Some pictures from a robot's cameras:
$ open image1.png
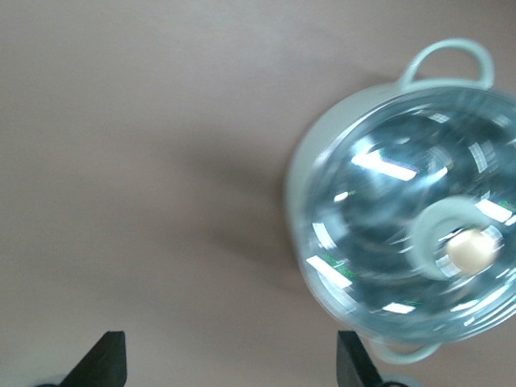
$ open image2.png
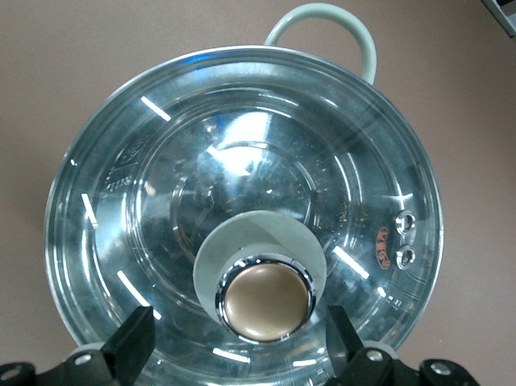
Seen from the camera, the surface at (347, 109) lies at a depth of 188 mm.
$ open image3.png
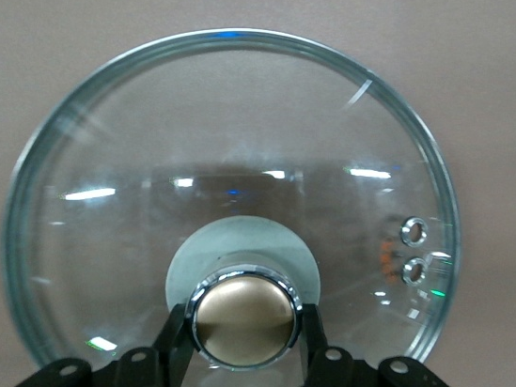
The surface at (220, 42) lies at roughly 186 mm from the camera.
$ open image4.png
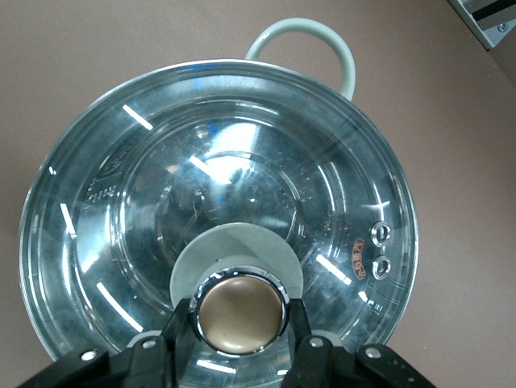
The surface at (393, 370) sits 98 mm from the camera.
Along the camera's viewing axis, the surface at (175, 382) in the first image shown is 533 mm out.
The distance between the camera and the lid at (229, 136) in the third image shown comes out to 194 mm.
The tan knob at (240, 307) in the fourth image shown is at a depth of 139 mm.
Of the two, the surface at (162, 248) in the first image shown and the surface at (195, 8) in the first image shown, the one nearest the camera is the surface at (195, 8) in the first image shown.
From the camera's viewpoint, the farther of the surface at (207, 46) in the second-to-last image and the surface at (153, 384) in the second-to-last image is the surface at (207, 46) in the second-to-last image.
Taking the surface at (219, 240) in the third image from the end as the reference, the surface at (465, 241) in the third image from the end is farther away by 214 mm.
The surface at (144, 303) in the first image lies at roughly 498 mm from the camera.
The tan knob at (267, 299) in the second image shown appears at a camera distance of 130 mm.
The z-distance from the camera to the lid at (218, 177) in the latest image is 233 mm.
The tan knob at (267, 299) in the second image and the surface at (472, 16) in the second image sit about 359 mm from each other.
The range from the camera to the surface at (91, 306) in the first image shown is 499 mm.
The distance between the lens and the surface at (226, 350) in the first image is 518 mm.
